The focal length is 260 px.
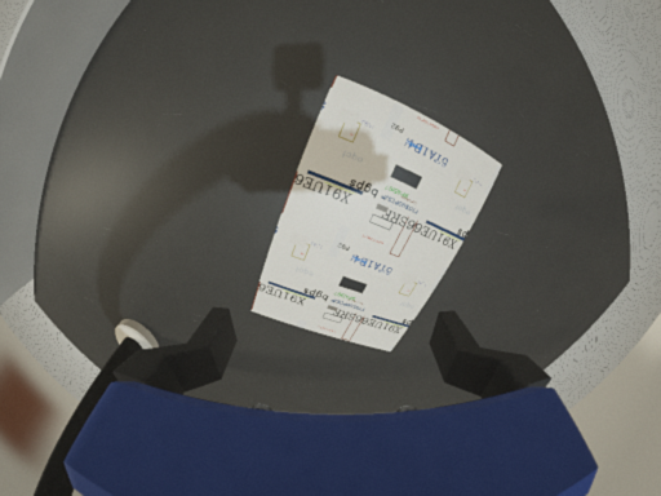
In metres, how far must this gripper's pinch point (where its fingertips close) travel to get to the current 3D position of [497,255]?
0.294

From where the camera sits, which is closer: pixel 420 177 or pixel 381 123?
pixel 381 123

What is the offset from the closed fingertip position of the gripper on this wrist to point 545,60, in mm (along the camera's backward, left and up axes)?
(-82, -269, 272)

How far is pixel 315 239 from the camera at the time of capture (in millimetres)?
290

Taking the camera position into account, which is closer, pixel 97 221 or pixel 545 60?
pixel 545 60

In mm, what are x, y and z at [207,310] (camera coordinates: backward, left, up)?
(-333, 173, -88)

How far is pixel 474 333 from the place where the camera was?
1.172ft

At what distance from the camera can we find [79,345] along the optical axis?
15.67 inches

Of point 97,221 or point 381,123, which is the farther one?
point 97,221

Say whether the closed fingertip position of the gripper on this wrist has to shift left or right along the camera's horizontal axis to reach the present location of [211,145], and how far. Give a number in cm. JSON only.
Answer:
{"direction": "left", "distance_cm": 12.8}

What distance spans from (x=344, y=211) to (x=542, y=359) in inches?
21.76

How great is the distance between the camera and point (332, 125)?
0.240m

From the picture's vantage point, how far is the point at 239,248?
0.294 metres

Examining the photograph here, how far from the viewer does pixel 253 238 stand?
0.948 ft

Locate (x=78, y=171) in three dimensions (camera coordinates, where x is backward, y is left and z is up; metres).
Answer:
(-0.242, 0.364, 0.111)

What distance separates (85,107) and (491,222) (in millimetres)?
557

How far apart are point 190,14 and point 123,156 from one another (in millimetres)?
188

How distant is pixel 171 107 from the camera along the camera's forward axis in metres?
0.224

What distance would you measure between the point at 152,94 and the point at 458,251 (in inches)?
16.12

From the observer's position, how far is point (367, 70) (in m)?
0.216

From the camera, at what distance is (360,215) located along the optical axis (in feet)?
0.914

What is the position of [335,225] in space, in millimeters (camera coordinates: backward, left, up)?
(-283, -5, 24)

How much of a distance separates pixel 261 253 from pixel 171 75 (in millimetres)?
236

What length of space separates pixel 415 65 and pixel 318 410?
551mm
